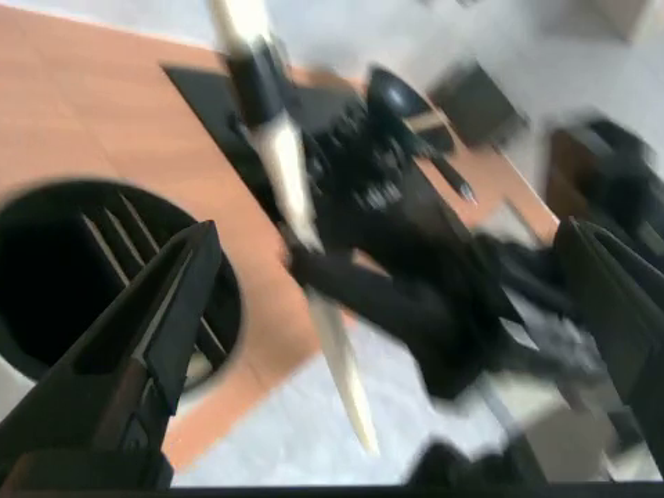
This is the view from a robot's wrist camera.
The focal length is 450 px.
Given the holder at (80, 299) and the point at (580, 36), return the one farther from the camera. Return JSON. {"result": "point at (580, 36)"}
how far the point at (256, 244) from the holder at (80, 299)
In meters, please. Return JSON. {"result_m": 0.432}
How far would I have to move to get from the point at (2, 177) to the point at (267, 437) in a straight line? In meters, please. Return JSON. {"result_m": 1.147}
